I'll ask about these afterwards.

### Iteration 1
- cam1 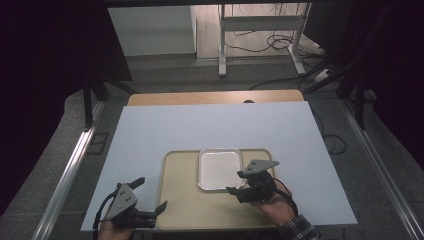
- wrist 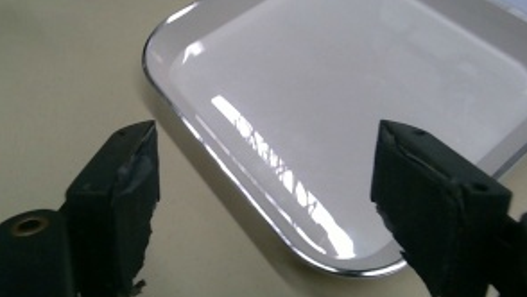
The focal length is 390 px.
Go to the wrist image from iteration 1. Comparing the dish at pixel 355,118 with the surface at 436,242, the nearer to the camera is the surface at 436,242.

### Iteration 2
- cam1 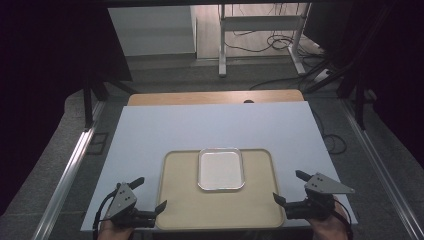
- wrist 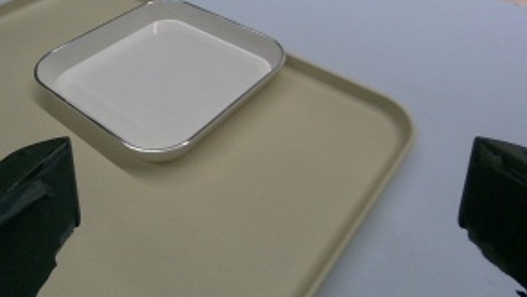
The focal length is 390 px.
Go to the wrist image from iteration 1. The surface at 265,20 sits 21 centimetres from the camera.
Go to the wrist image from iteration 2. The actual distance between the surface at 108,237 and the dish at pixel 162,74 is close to 14 centimetres.
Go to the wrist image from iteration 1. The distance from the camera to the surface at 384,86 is 19 centimetres.
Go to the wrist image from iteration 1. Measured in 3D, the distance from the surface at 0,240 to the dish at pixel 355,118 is 15 centimetres.
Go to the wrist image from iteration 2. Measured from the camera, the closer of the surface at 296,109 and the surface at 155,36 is the surface at 296,109.
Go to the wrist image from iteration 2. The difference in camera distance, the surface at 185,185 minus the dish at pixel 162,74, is -7 centimetres.
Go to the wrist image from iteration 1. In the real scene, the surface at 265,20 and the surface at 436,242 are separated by 17 centimetres, point to point.
